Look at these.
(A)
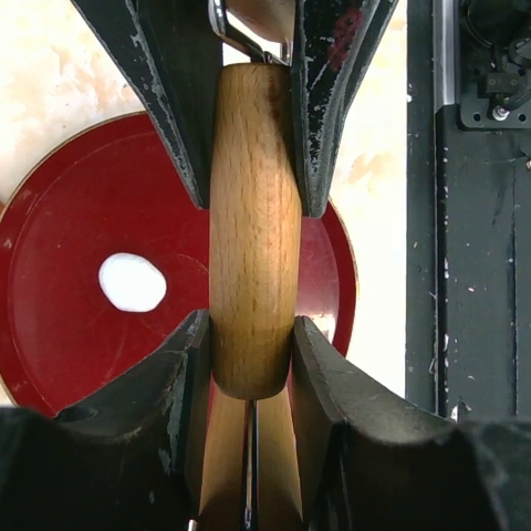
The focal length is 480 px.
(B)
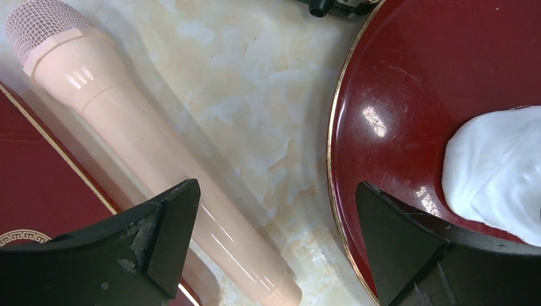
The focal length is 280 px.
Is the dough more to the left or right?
Right.
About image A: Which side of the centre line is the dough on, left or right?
Left.
